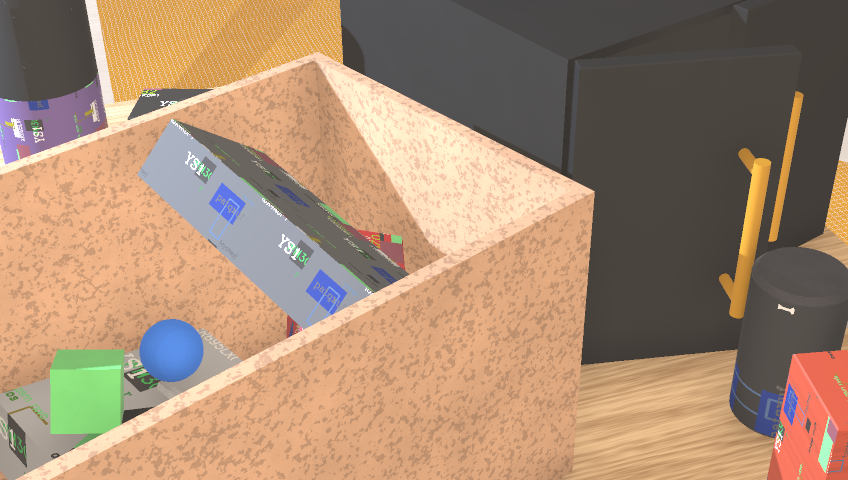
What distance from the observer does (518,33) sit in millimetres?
786

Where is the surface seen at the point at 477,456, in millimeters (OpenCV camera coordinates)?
(32, 130, 701)

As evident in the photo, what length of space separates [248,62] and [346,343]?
263.6 cm

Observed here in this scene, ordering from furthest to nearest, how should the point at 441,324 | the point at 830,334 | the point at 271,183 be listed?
the point at 830,334 > the point at 271,183 > the point at 441,324

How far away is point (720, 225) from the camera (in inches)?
32.43

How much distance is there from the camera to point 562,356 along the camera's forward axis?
719 millimetres

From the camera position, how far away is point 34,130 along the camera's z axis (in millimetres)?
930

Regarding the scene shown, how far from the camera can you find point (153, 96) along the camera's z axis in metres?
1.106

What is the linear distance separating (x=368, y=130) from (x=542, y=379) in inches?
8.41

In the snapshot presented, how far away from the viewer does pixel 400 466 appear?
0.651 meters

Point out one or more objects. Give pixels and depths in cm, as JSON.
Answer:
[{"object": "cube", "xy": [86, 391], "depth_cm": 66.9}, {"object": "ball", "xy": [171, 350], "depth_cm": 72.6}]

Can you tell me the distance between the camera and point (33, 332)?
754 mm

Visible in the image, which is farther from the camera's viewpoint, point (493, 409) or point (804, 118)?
point (804, 118)

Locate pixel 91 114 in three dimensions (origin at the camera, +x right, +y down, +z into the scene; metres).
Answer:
(-0.270, -0.102, 0.951)

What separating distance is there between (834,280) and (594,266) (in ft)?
0.529

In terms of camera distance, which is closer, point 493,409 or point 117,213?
point 493,409

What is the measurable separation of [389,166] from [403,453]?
0.227m

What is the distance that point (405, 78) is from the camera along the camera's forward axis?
3.025 feet
